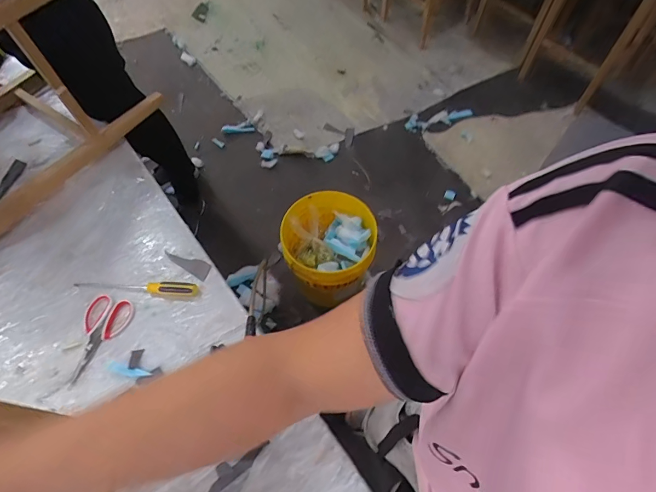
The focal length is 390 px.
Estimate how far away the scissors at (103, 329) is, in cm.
86.2
